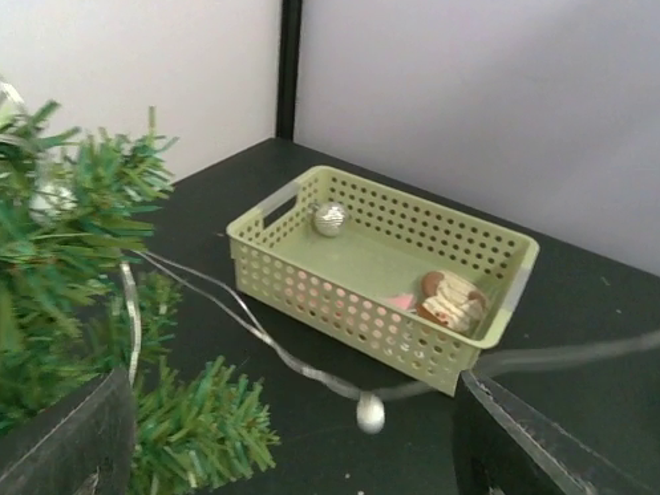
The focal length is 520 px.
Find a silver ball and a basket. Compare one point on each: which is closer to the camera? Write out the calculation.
Silver ball: at (332, 215), depth ≈ 68.8 cm
Basket: at (330, 282), depth ≈ 50.9 cm
Compare the depths: 50.9 < 68.8
Closer to the camera: basket
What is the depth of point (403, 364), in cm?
51.3
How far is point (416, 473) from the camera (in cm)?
43.3
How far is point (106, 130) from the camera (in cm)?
70.5
